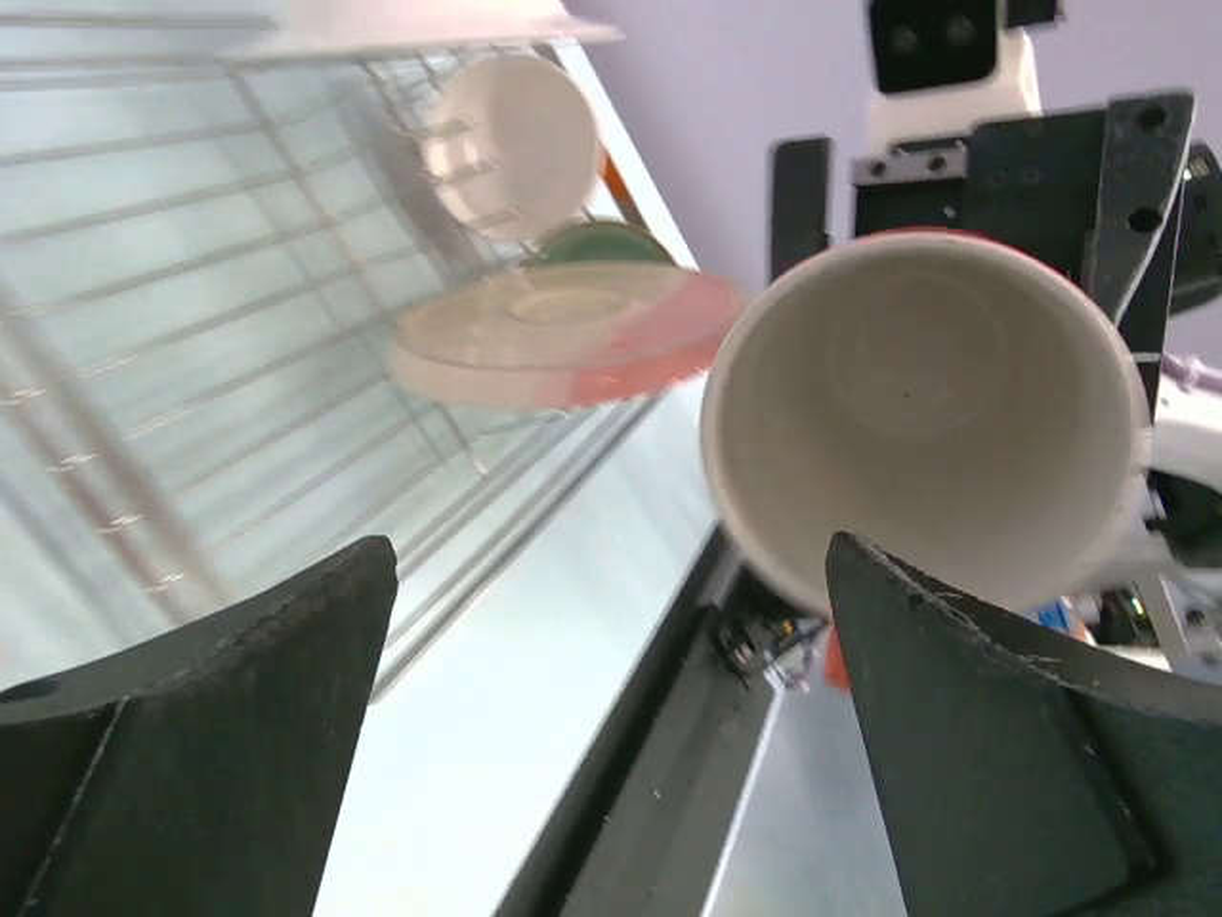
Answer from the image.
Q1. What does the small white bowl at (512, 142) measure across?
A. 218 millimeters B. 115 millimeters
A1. B.

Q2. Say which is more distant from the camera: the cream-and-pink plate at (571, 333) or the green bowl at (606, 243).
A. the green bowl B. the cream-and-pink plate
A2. A.

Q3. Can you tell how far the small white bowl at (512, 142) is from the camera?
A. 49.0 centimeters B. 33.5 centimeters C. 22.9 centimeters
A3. A.

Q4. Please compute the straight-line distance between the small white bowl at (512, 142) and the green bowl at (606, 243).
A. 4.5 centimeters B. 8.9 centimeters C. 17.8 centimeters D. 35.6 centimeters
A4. B.

